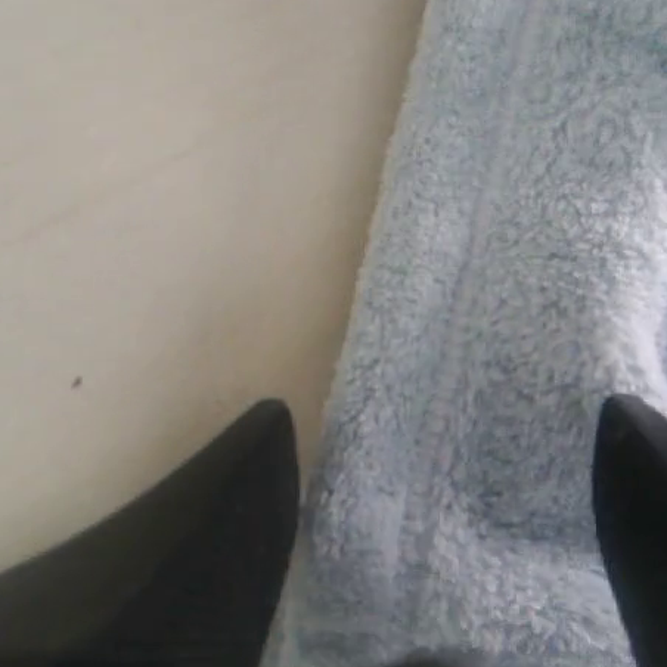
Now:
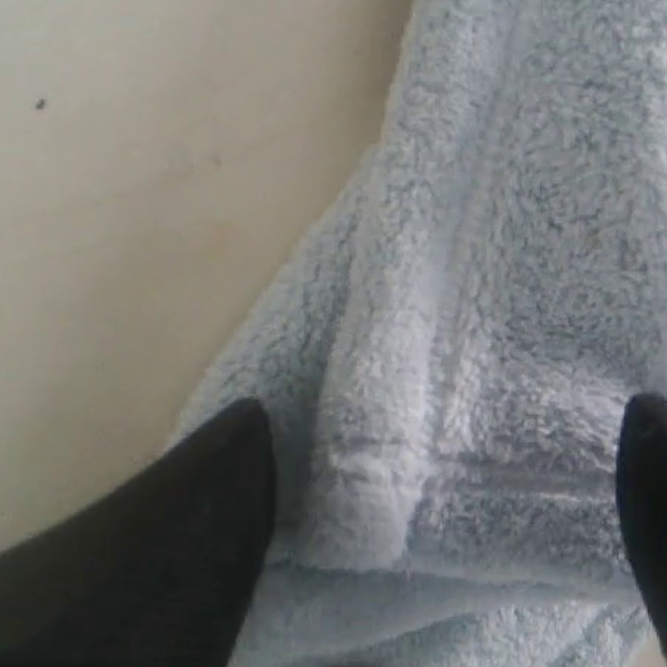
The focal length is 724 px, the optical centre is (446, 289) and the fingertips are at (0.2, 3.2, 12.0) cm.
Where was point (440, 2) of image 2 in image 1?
[403, 193]
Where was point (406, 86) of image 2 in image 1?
[372, 269]
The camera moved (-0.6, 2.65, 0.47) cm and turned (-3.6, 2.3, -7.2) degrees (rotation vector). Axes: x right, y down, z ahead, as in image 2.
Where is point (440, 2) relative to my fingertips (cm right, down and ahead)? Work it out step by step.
In image 1: (403, 193)
Lens distortion: small
Corrected for the turn = (403, 193) rotated by (3.6, -2.3, 7.2) degrees = (389, 139)
Disparity in y = 139 - 2 = 137 px
Pixels from centre = 139 - 289 = -150 px
Depth = (focal length * move down - pixels from centre * move ahead) / disparity = (724 * 2.65 - (-150) * 0.47) / 137 = (1918.6 - (-70.5)) / 137 = 1989.1 / 137 = 14.5 cm
Right of the camera = (x - centre x) * depth / focal length = (440 - 446) * 14.5 / 724 = -0.1 cm
Down from the camera = (y - centre y) * depth / focal length = (2 - 289) * 14.5 / 724 = -5.7 cm
Offset = (right, down, depth) - fingertips = (-0.1, -5.7, 14.5) - (0.2, 3.2, 12.0) = (-0.3, -8.9, 2.5) cm
Would closing now pinch that exact spot? no
